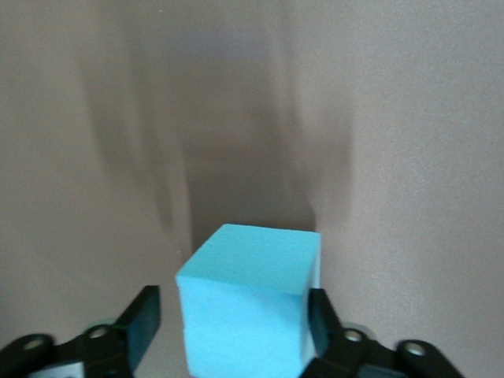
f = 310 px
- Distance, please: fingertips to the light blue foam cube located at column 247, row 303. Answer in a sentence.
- The separation between the fingertips and the light blue foam cube located at column 247, row 303 measures 3.6 centimetres.
